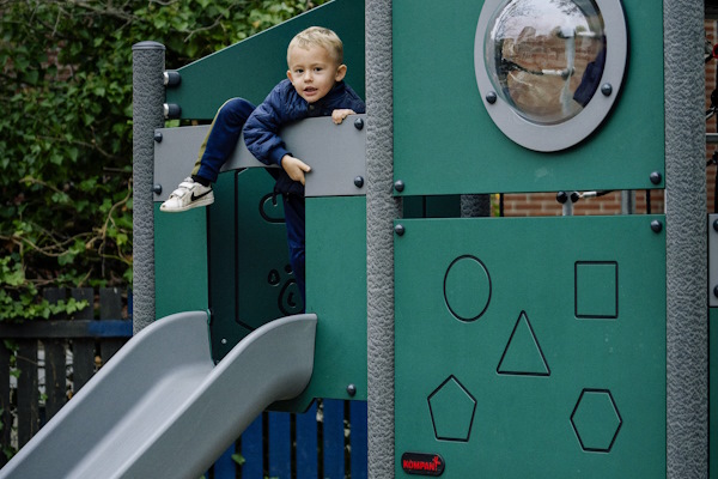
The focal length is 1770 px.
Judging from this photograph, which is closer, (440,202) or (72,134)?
(440,202)

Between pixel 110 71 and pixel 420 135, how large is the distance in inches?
191

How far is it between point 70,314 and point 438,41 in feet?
14.2

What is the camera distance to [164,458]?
14.3 ft

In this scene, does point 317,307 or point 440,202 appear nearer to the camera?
point 317,307

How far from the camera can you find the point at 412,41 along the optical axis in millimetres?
4640

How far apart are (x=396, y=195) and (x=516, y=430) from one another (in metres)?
0.71

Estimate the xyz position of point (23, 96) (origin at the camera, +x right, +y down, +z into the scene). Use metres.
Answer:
(-1.80, -0.77, 9.50)

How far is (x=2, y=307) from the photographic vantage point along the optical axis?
8.55 m

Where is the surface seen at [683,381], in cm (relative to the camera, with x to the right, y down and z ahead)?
(74, 32, 403)

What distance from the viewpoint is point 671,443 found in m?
4.05

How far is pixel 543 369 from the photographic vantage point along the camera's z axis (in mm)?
4311

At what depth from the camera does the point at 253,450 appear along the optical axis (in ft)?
26.7

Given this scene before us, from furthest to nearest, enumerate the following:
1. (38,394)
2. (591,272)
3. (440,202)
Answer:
(38,394) > (440,202) > (591,272)

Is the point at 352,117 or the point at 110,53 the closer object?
the point at 352,117

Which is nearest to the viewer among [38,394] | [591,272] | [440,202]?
[591,272]

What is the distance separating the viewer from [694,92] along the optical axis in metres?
4.05

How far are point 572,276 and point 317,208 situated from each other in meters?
0.94

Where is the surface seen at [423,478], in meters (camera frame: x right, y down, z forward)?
(0.17, 0.62, 4.57)

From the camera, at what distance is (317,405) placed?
831 centimetres

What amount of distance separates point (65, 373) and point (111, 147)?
1.42 metres

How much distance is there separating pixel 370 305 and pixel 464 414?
392mm

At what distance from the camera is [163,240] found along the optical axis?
5650 mm
